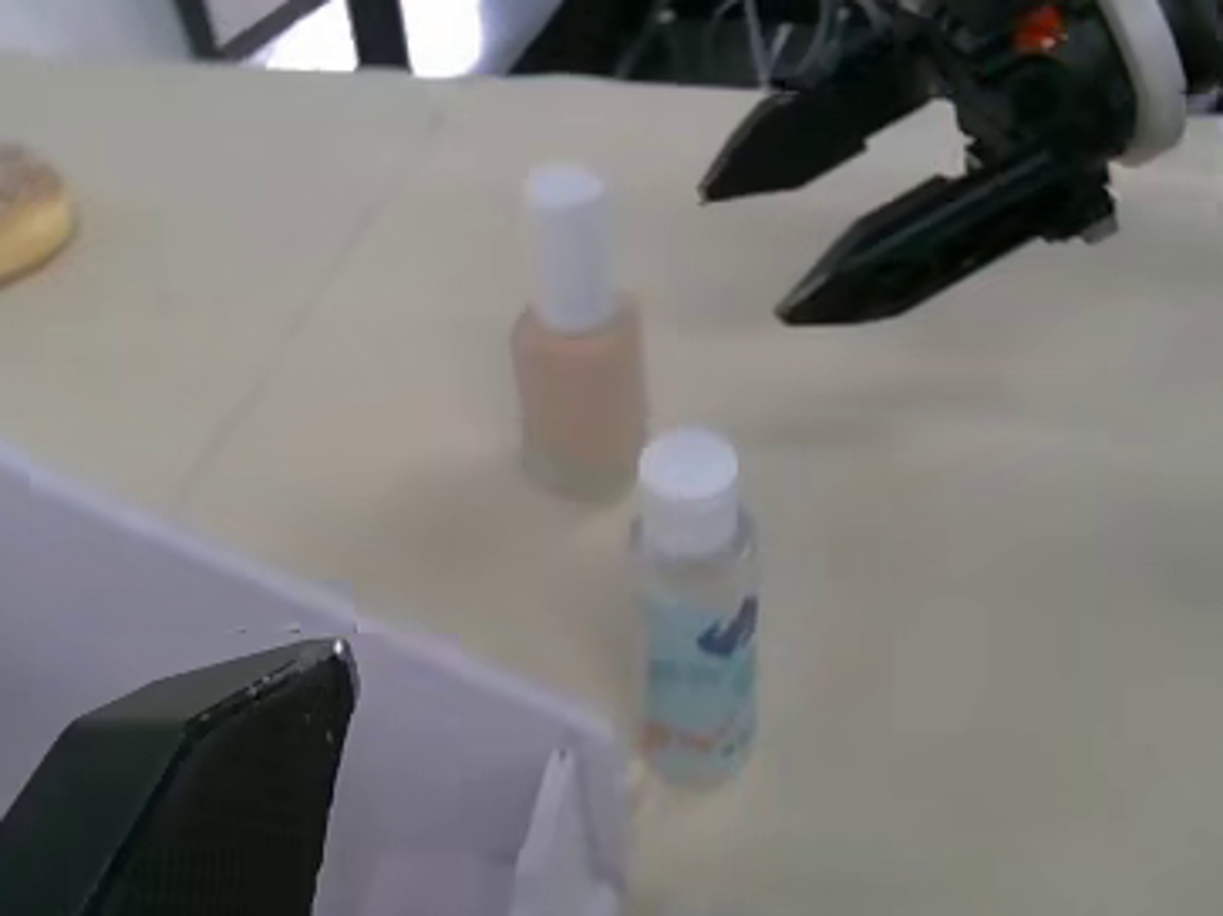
**Question:** Hey, can you tell me if the tall bottle near x=695, y=547 is wider than 5 centimeters?
**Answer:** no

**Question:** where is the tall bottle near x=695, y=547 relative to the beige bottle near x=577, y=341 in camera left/right, up/down, forward/back terms? Use cm.
**Answer:** right 3.4 centimeters; down 6.4 centimeters; back 9.8 centimeters

**Question:** Quick one: the beige bottle near x=577, y=341 narrower than 5 centimeters?
**Answer:** yes

